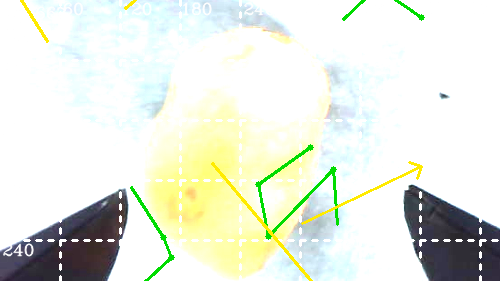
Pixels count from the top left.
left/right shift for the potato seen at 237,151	left by 1.0 cm
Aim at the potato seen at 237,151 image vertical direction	up
